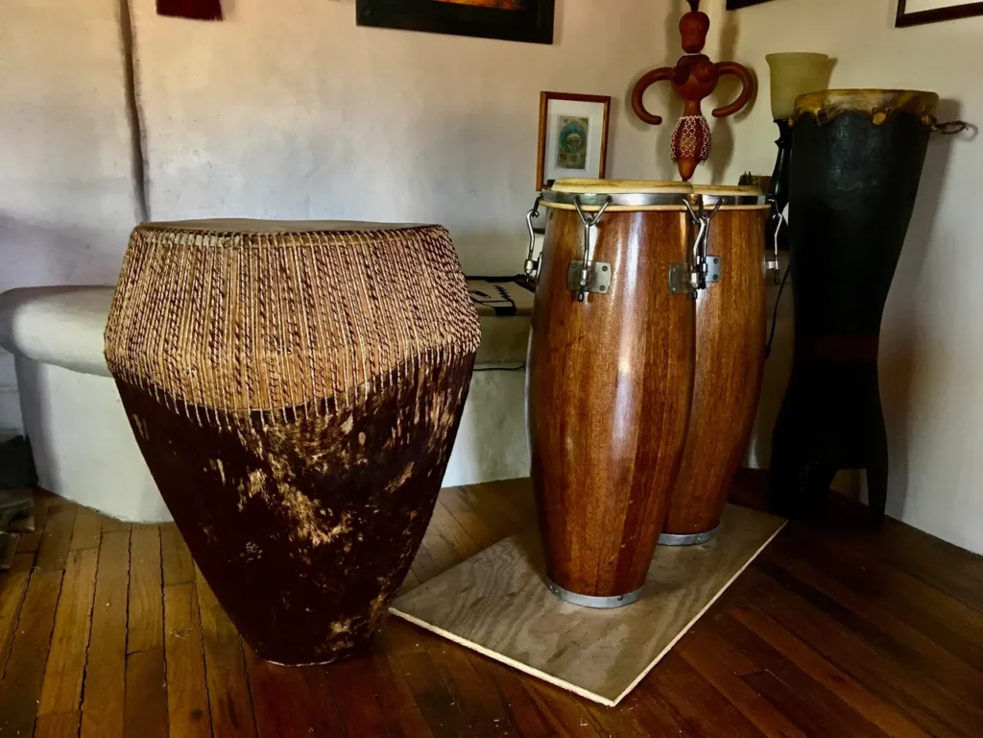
Relative to the camera, the metal tuning lug at (585, 267) sits at a depth of 1.98 metres.
The camera sees the tall black drum at (845, 282) at a depth of 2.44 metres.
Between the chrome base ring of drum at (594, 600) and pixel (83, 124), the one more in the foreground is the chrome base ring of drum at (594, 600).
The camera depth at pixel (892, 4) is 2.61 metres.
